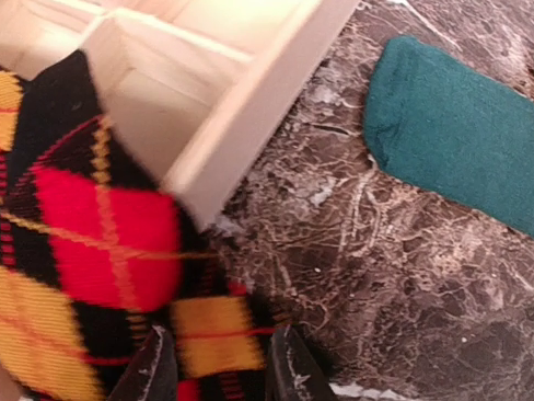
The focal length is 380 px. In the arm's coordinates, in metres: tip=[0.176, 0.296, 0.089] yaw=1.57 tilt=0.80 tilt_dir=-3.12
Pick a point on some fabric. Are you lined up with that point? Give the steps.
Fabric: at (51, 241)
Spot straight below the gripper: (226, 335)
Offset right in the image ≈ -0.046 m
Offset up in the image ≈ 0.025 m
Image right, in the arm's axes = (cos(yaw), sin(yaw)) = (cos(1.57), sin(1.57)) = (0.001, 1.000)
Image up, in the arm's axes = (-sin(yaw), cos(yaw)) = (-1.000, 0.001)
Move = offset right · image right + offset up · image up = -0.046 · (0.001, 1.000) + 0.025 · (-1.000, 0.001) = (-0.025, -0.046) m
Goal = tip + move = (0.176, 0.296) + (-0.025, -0.046) = (0.151, 0.250) m
Length of the move = √((-0.025)² + (-0.046)²) = 0.052 m
Lined up (within 0.02 m)? 0.052 ≥ 0.02, so no
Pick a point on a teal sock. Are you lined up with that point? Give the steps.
Teal sock: at (451, 132)
Spot straight below the gripper: (226, 335)
Offset right in the image ≈ 0.113 m
Offset up in the image ≈ 0.086 m
Image right, in the arm's axes = (cos(yaw), sin(yaw)) = (cos(1.57), sin(1.57)) = (0.001, 1.000)
Image up, in the arm's axes = (-sin(yaw), cos(yaw)) = (-1.000, 0.001)
Move = offset right · image right + offset up · image up = 0.113 · (0.001, 1.000) + 0.086 · (-1.000, 0.001) = (-0.086, 0.113) m
Goal = tip + move = (0.176, 0.296) + (-0.086, 0.113) = (0.090, 0.409) m
Length of the move = √((-0.086)² + 0.113²) = 0.142 m
Lined up (within 0.02 m)? 0.142 ≥ 0.02, so no
